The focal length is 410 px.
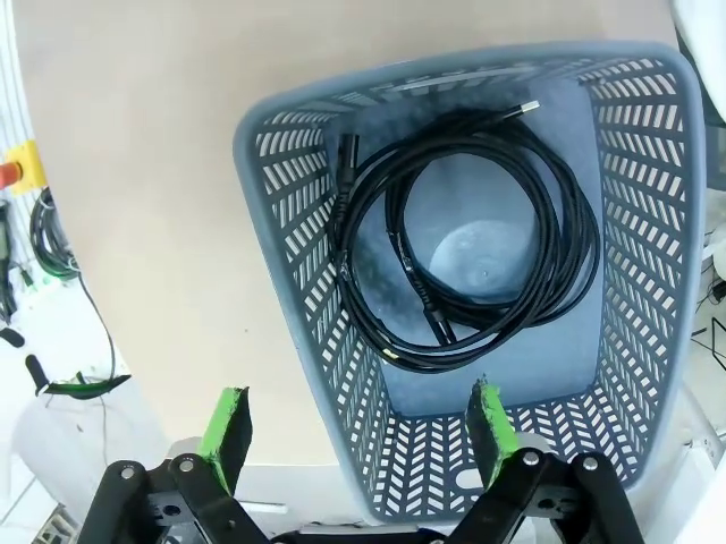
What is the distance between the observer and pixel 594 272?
29.5 cm

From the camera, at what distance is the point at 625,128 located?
0.206 meters

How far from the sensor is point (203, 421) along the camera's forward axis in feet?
1.449

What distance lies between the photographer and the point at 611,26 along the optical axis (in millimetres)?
219

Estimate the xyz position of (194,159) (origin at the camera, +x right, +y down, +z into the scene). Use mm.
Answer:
(-138, -100, 308)

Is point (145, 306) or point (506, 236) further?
point (145, 306)

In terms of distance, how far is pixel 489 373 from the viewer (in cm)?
35.2

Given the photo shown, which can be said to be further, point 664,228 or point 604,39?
point 604,39

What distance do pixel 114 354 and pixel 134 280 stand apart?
331 millimetres

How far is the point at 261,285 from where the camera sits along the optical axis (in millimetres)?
350

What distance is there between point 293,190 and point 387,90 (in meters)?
0.075

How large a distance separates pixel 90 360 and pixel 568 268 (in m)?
0.703

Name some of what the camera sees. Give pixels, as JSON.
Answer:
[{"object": "coiled black cable", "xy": [477, 261]}]

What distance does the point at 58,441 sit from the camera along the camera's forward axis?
2189 millimetres

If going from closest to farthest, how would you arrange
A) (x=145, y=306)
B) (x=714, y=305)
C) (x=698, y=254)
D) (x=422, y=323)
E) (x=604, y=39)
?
(x=698, y=254) → (x=604, y=39) → (x=422, y=323) → (x=145, y=306) → (x=714, y=305)

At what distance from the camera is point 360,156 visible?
28.6cm

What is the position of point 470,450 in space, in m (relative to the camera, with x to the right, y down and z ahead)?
(0.095, 0.149, 0.329)

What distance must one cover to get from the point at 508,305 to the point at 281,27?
0.904 ft
